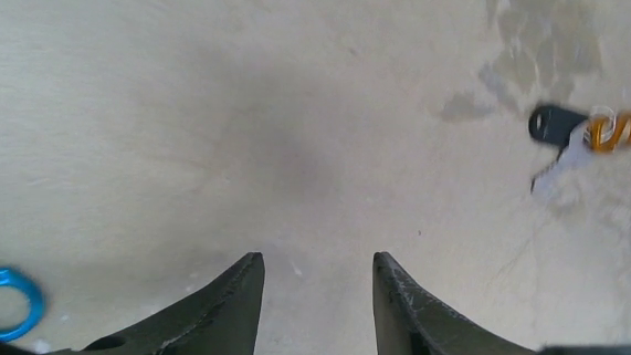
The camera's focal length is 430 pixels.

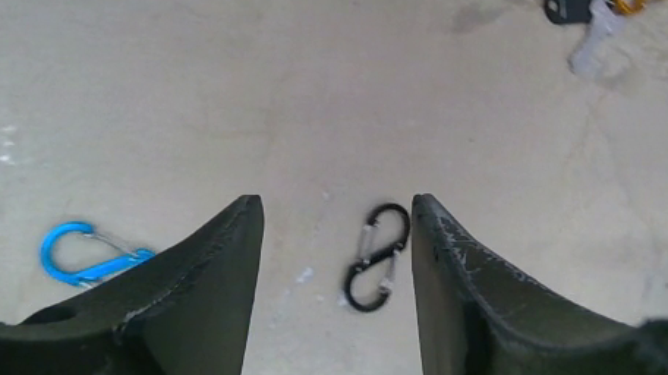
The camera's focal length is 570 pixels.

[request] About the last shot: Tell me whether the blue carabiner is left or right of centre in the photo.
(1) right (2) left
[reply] (2) left
